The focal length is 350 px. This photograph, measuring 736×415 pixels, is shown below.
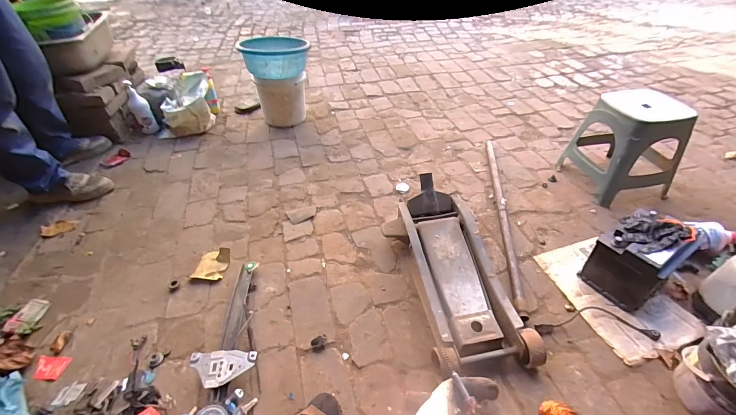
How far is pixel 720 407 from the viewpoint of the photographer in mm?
717

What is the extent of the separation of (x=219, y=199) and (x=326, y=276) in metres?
0.597

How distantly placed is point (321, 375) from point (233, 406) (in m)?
0.206

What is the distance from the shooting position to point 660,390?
0.813 m

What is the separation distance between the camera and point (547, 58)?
222.3 cm

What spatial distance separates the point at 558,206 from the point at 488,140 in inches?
17.10

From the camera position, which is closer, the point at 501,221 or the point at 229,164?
the point at 501,221

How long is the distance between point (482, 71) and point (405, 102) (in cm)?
59.0

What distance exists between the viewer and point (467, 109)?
180.8 cm

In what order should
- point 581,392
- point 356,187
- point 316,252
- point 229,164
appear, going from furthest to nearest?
1. point 229,164
2. point 356,187
3. point 316,252
4. point 581,392

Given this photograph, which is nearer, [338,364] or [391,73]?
[338,364]

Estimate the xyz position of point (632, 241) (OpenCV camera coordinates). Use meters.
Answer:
(0.694, 0.088, 0.905)

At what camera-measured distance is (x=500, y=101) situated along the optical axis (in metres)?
1.843

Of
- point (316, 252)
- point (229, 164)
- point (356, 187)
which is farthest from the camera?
point (229, 164)

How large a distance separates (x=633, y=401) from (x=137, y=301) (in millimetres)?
1321

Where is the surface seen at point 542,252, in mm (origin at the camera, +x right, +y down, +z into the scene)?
(568, 146, 1121)

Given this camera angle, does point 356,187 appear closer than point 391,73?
Yes

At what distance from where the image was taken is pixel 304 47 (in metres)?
1.543

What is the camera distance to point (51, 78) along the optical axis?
56.26 inches

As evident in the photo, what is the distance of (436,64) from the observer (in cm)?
224.1

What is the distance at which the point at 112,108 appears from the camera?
1.690 m

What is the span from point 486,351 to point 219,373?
0.642 metres

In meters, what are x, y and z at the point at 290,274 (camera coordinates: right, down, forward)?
(-0.245, 0.211, 1.086)
